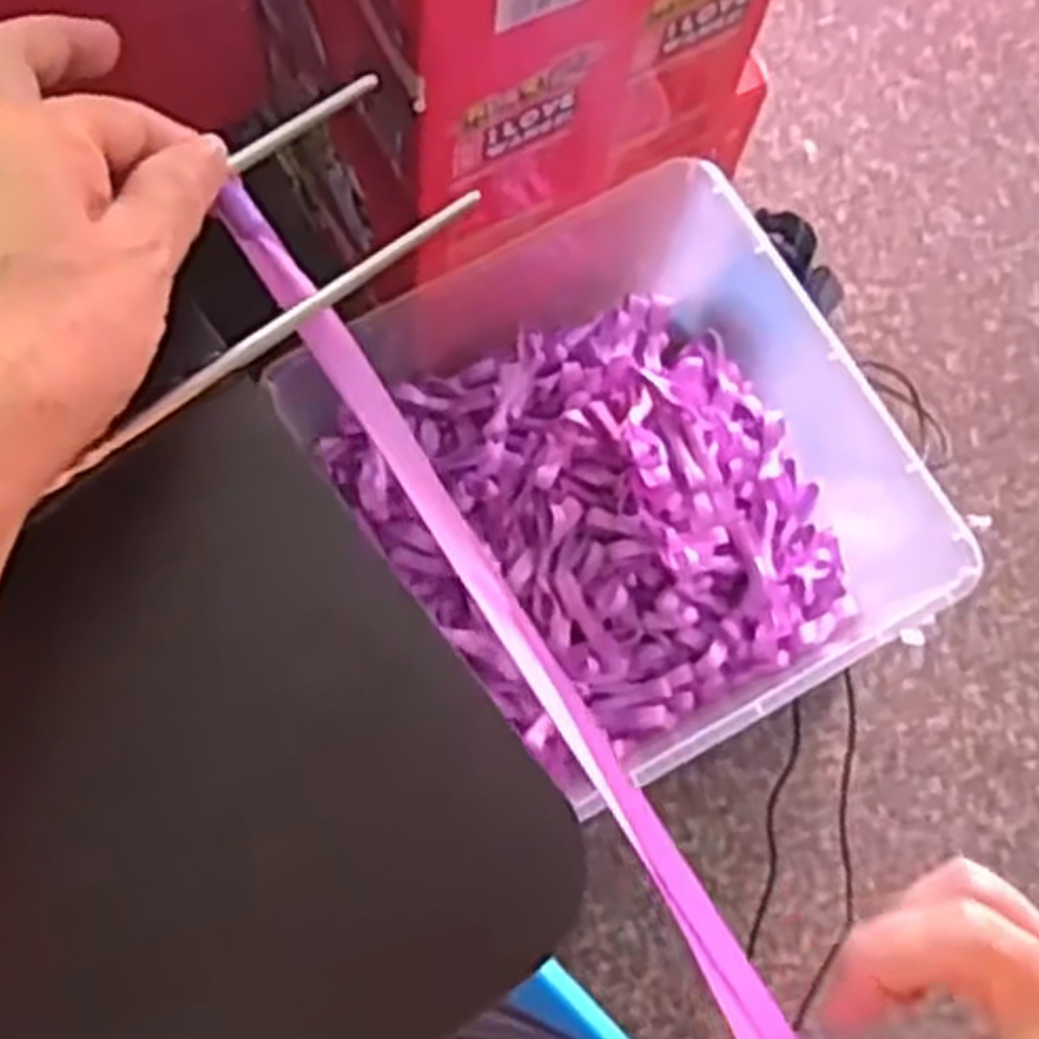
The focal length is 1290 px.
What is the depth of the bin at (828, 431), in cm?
75.0
